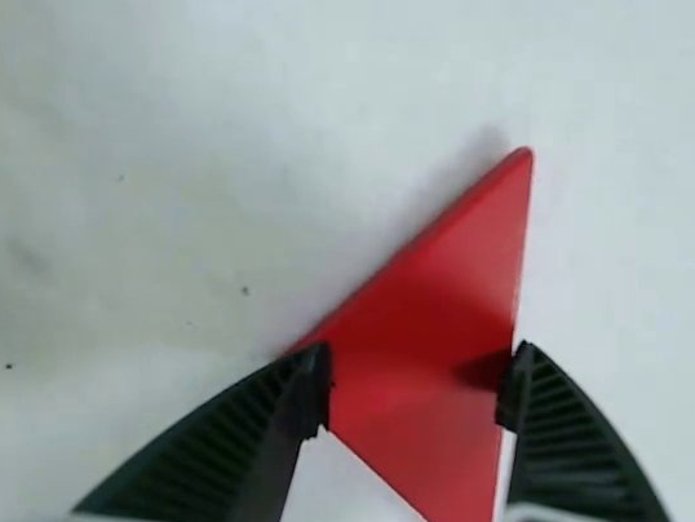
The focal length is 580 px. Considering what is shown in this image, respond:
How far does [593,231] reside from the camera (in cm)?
12.7

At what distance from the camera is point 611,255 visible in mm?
129

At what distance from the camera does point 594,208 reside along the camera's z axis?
0.124 m

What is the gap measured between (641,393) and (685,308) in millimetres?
24

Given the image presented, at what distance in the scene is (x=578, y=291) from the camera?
0.132 meters

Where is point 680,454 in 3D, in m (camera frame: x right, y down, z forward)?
(0.088, 0.051, 0.155)

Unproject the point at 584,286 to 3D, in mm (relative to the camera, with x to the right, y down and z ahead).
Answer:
(53, 6, 132)

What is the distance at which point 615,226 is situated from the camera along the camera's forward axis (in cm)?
12.7

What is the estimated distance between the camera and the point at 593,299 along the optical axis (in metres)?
0.133

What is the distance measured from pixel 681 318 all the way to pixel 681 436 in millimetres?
37

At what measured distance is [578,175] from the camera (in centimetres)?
12.1

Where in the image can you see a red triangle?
[442, 346]

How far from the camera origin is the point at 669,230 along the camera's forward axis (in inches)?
5.04

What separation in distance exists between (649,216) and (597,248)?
1.2 cm
